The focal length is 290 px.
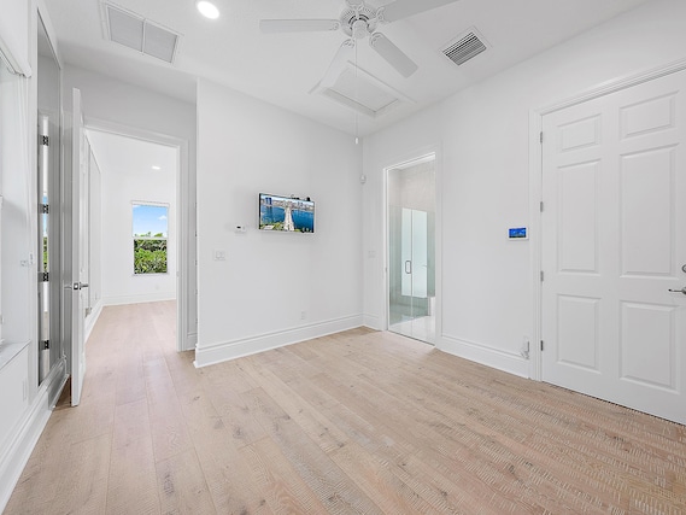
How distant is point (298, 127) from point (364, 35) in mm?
2084

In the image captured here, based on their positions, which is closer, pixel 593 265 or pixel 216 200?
pixel 593 265

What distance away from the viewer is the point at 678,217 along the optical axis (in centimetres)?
187

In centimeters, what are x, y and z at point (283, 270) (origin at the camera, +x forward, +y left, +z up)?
(378, 75, -17)

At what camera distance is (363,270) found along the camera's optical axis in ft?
15.2

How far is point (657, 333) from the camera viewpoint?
77.1 inches

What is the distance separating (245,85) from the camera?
324cm

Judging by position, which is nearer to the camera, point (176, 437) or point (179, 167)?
point (176, 437)

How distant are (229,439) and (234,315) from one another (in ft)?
5.38

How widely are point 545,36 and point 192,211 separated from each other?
13.2ft

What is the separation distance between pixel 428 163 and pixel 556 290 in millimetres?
2378

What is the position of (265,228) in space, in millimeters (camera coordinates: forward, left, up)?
(3525, 916, 350)

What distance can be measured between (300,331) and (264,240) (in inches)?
51.0

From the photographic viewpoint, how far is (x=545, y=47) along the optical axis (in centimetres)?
246

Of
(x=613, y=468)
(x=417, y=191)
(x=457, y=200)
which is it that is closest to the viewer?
(x=613, y=468)

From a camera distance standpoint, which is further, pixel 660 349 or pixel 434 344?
pixel 434 344

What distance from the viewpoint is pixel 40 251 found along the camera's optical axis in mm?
2334

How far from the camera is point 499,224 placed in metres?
2.87

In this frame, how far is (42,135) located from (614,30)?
15.3 ft

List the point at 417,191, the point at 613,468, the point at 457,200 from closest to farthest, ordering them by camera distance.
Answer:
the point at 613,468, the point at 457,200, the point at 417,191

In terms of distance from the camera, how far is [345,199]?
442 centimetres

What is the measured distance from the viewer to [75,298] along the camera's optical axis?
243 centimetres

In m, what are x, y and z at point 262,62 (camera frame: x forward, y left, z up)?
(2.83, 0.77, 1.89)
